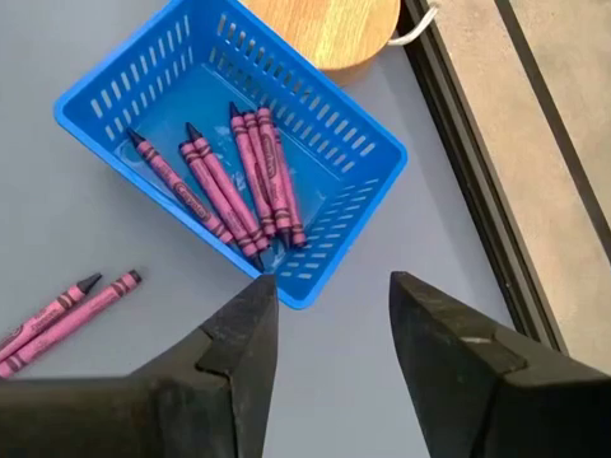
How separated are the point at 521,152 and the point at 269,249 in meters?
1.432

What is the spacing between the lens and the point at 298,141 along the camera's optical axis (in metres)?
0.277

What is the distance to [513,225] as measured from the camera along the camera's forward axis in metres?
0.306

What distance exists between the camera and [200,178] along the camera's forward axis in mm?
246

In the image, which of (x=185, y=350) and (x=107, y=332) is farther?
(x=107, y=332)

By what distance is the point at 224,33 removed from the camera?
23.8cm

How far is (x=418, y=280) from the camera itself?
0.333 feet

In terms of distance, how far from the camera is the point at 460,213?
0.313 m

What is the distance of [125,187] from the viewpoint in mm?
241

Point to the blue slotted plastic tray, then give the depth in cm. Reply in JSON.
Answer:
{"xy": [335, 130], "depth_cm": 25.4}

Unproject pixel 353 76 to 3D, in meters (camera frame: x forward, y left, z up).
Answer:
(0.288, -0.033, 0.106)

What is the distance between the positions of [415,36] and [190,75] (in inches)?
6.50

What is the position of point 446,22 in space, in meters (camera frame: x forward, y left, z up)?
(1.442, -0.488, 0.718)

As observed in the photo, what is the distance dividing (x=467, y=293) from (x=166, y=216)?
0.706 ft

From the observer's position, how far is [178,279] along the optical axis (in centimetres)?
24.2

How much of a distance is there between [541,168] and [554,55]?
1.612 ft

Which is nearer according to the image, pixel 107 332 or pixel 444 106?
pixel 107 332

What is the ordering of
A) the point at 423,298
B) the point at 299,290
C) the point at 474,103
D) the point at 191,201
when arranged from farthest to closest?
the point at 474,103, the point at 191,201, the point at 299,290, the point at 423,298
